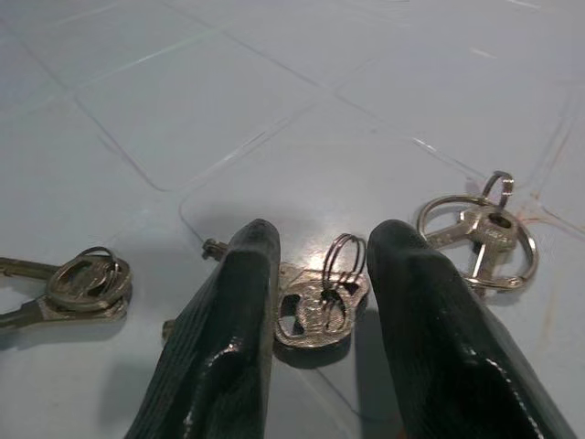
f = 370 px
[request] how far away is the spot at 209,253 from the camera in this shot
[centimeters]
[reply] 13
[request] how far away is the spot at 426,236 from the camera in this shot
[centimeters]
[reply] 13
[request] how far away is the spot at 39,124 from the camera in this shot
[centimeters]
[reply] 18
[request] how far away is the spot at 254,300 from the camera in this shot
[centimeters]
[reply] 7
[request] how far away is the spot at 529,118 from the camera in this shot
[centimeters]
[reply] 18
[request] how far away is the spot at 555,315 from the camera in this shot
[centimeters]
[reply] 11
